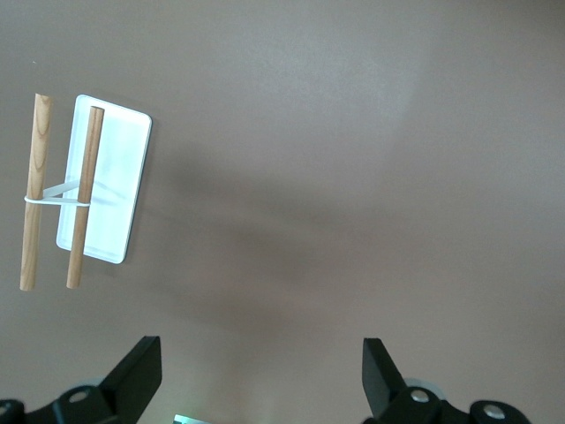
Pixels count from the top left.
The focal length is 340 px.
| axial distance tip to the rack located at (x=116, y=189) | 35 cm. |
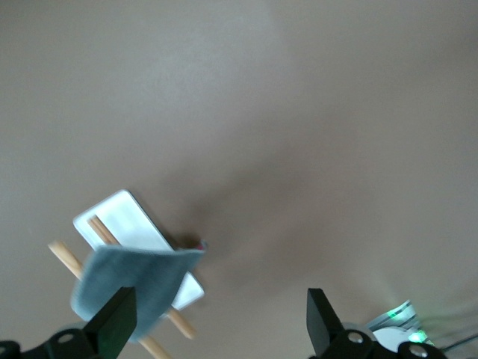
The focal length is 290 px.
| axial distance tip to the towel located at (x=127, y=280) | 21 cm. |
